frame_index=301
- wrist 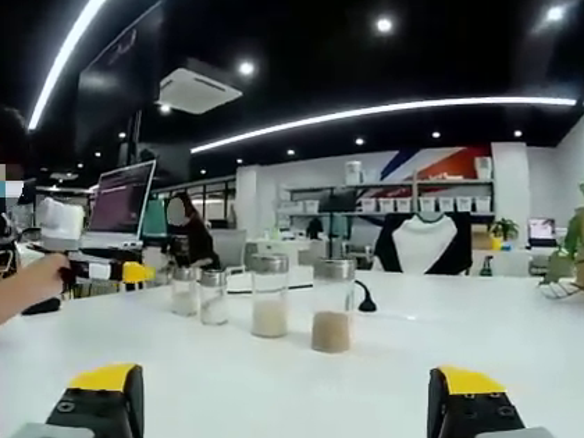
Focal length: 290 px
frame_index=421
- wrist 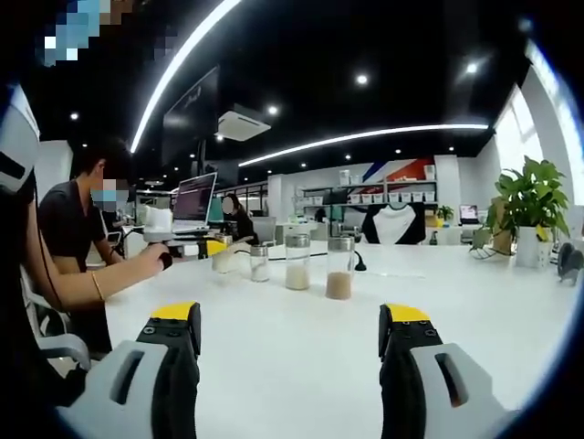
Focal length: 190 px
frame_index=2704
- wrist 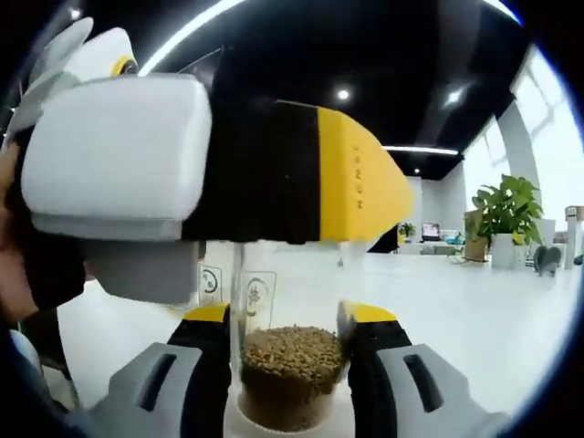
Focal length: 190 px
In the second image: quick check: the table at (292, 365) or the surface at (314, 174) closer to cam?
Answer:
The table at (292, 365) is closest.
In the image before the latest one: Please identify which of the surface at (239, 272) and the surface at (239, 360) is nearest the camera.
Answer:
The surface at (239, 360), it seems.
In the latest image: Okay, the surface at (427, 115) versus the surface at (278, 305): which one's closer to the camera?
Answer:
The closer one is the surface at (278, 305).
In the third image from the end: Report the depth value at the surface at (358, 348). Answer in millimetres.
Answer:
I'd estimate 366 mm.
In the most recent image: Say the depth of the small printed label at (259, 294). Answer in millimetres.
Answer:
That's 75 mm.
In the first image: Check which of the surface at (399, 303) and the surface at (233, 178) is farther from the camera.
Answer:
The surface at (233, 178) is the more distant one.
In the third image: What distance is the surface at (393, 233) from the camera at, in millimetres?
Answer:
1054 mm or so.
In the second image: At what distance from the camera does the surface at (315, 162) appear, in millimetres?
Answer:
Its depth is about 5758 mm.
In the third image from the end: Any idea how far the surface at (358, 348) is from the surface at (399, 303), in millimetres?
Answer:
Around 280 mm.
